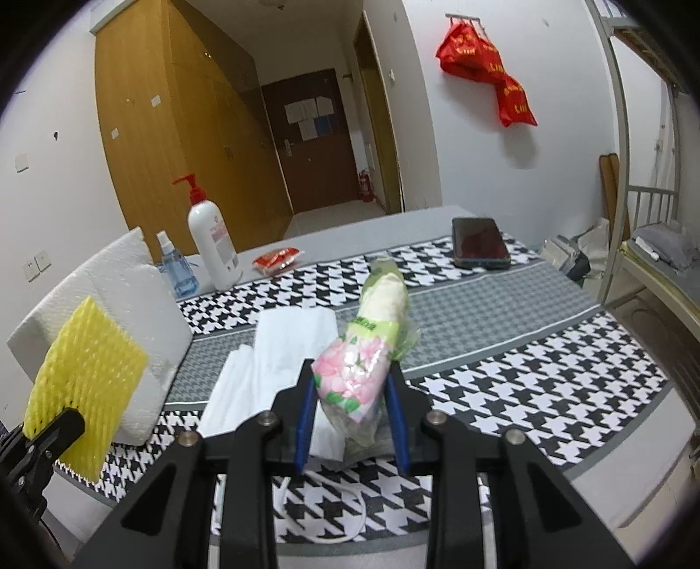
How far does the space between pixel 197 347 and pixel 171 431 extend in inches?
4.95

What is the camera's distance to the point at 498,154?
3.625 feet

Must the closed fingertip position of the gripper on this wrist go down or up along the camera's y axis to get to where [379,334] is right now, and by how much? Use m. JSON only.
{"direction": "up", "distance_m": 0.021}

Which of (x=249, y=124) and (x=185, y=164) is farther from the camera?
(x=249, y=124)

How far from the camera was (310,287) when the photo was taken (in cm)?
35.7

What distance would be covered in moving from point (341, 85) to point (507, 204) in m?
3.026

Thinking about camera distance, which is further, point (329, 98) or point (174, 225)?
point (329, 98)

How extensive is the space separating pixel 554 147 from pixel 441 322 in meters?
1.666

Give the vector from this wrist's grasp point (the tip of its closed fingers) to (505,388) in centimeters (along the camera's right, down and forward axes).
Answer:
(11.6, 3.2, 4.2)

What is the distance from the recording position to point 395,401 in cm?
8.9

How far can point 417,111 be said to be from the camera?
1149 millimetres

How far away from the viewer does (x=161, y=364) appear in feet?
0.761

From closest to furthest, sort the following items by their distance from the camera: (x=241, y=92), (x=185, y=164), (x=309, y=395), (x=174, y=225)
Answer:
1. (x=309, y=395)
2. (x=185, y=164)
3. (x=174, y=225)
4. (x=241, y=92)

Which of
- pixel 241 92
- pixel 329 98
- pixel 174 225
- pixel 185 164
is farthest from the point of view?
pixel 329 98

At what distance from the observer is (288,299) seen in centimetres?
34.3

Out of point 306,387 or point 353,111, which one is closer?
point 306,387

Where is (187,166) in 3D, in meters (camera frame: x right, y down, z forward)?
(-0.890, -0.723, 1.140)

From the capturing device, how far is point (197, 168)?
125.4cm

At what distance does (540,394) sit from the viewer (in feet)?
0.511

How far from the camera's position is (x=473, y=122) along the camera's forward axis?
3.342ft

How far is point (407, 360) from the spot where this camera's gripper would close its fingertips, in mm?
104

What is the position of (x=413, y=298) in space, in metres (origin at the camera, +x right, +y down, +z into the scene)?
(0.069, 0.001, 0.291)

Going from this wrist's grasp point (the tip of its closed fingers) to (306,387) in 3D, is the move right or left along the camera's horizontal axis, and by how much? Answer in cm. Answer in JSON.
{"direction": "left", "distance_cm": 1.8}

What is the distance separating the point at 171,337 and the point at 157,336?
1.08 inches

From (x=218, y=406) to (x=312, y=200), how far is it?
389.4 centimetres

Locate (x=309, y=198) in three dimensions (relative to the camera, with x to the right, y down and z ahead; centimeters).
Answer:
(-60.8, -146.4, 372.4)

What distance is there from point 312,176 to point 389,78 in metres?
2.368
